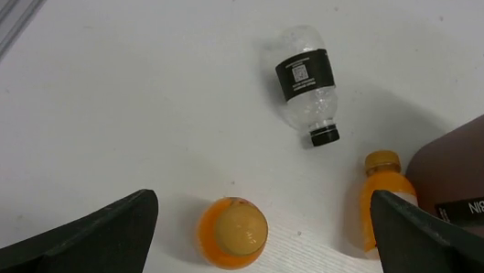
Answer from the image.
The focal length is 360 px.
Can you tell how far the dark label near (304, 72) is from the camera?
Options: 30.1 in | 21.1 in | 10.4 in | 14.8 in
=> 14.8 in
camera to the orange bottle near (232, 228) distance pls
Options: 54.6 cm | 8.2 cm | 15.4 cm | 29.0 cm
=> 29.0 cm
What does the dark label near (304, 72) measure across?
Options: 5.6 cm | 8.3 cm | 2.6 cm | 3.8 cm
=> 5.6 cm
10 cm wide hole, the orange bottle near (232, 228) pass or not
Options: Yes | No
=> Yes
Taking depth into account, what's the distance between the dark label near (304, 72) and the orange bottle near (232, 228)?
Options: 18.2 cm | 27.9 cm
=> 18.2 cm
